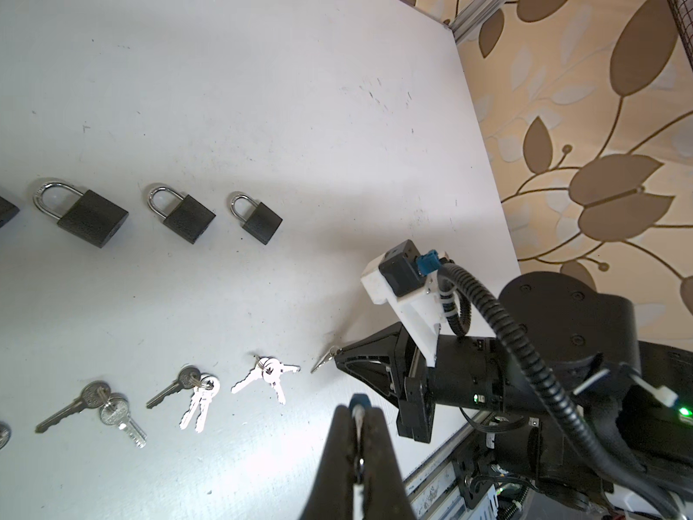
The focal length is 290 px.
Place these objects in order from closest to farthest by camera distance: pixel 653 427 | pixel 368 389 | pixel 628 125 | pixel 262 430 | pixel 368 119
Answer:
pixel 653 427, pixel 262 430, pixel 368 389, pixel 368 119, pixel 628 125

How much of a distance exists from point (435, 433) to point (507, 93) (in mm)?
677

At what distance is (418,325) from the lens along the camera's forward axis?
0.765 feet

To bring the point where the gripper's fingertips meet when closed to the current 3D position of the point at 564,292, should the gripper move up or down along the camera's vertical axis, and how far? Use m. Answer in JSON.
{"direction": "up", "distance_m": 0.032}

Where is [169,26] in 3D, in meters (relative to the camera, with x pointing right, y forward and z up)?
(-0.177, 0.301, 0.220)

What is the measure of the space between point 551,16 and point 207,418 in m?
0.85

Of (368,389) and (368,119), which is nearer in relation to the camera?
(368,389)

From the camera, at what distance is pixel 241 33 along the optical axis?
1.134ft

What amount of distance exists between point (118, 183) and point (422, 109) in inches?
18.61

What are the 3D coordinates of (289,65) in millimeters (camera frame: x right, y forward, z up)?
(-71, 376, 233)

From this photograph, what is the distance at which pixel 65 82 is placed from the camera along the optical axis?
24.5 centimetres

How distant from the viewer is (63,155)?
234mm

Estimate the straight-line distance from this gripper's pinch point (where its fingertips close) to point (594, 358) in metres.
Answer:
0.14

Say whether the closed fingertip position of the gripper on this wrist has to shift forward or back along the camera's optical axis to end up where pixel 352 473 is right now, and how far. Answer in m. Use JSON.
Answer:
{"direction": "back", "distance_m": 0.025}

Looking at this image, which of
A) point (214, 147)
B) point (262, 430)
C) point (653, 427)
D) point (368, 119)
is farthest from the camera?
point (368, 119)

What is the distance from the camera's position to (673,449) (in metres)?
0.16

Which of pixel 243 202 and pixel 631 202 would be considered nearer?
pixel 243 202

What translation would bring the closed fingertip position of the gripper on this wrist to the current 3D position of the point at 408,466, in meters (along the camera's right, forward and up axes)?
(0.072, 0.252, -0.182)

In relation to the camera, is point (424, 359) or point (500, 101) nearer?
point (424, 359)

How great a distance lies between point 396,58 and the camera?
511 mm

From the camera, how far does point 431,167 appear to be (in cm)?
49.9

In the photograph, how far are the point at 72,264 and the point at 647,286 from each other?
799 millimetres

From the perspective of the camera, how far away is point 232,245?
289 millimetres

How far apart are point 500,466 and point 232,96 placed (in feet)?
1.86

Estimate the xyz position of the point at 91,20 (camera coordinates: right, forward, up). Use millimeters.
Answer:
(-221, 264, 195)

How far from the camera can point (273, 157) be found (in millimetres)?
335

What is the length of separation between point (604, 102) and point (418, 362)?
0.62 meters
